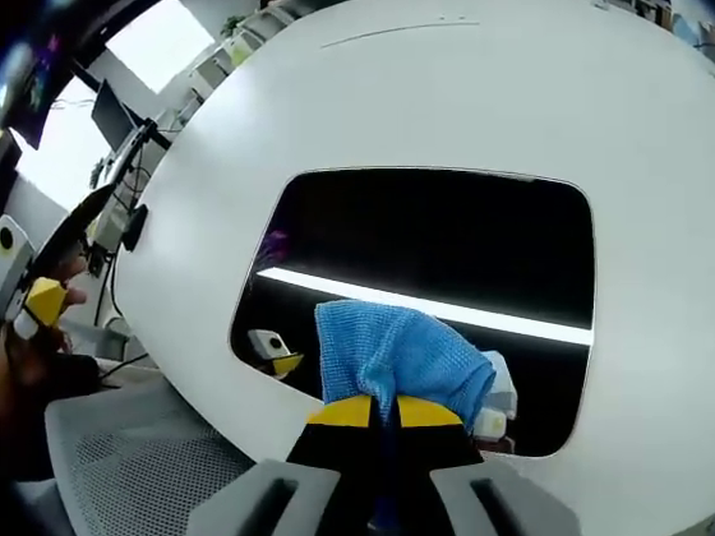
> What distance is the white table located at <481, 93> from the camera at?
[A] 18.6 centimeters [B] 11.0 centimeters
A
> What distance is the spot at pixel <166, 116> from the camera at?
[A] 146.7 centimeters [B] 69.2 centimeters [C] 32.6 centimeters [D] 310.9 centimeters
D
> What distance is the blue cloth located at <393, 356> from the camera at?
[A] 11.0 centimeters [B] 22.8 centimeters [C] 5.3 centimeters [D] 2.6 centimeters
A
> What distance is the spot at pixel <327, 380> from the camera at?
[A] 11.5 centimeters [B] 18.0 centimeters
A
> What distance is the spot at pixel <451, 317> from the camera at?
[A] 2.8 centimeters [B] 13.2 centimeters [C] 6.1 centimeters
B
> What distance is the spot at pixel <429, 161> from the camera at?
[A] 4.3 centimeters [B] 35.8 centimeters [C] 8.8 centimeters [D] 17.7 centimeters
D
